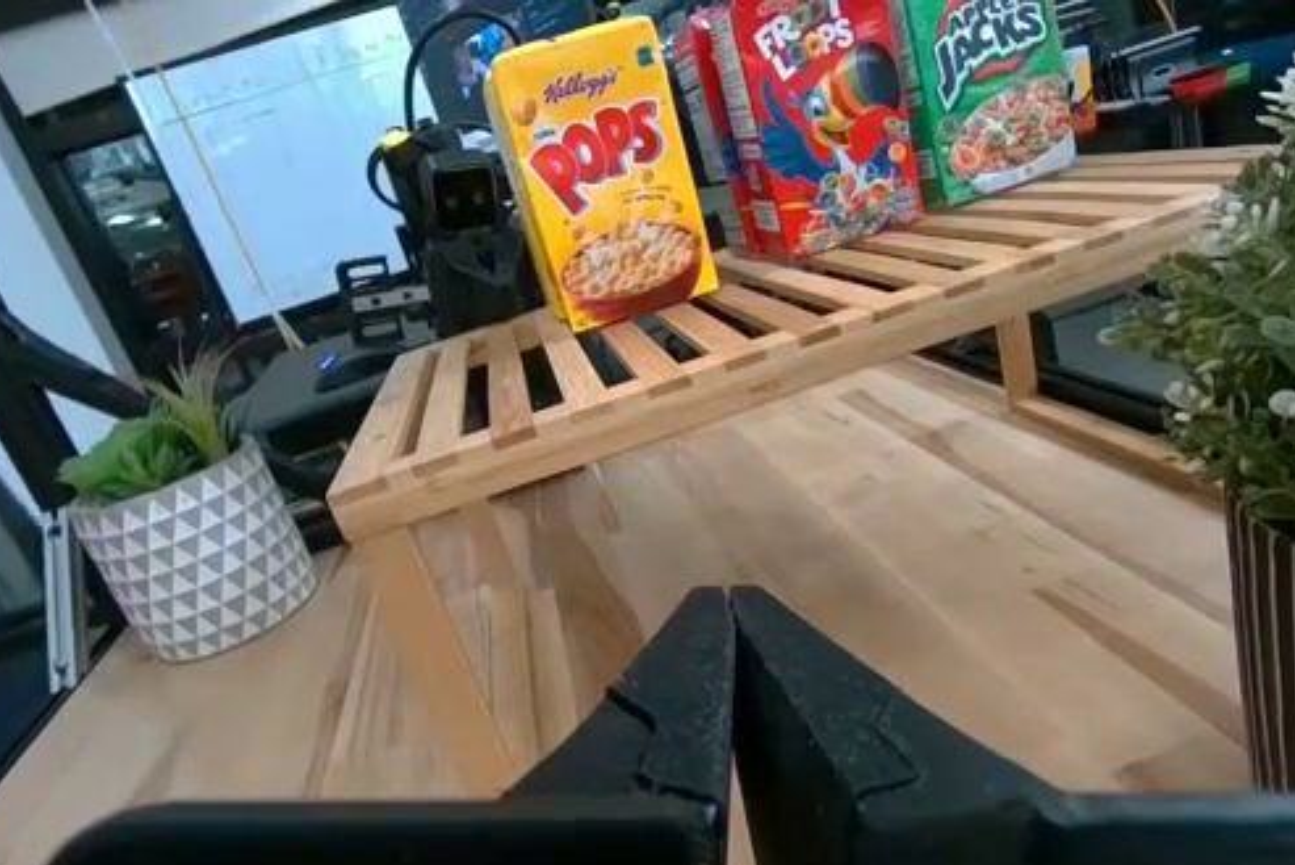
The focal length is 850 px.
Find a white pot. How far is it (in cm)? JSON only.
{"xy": [198, 548], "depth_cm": 57.8}
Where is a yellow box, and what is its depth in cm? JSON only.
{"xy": [581, 114], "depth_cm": 36.5}
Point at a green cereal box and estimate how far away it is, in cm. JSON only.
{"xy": [986, 48], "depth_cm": 40.2}
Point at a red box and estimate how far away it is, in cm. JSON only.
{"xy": [805, 51], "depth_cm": 38.1}
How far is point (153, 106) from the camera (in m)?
2.658
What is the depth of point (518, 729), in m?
0.422
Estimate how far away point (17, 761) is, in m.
0.543
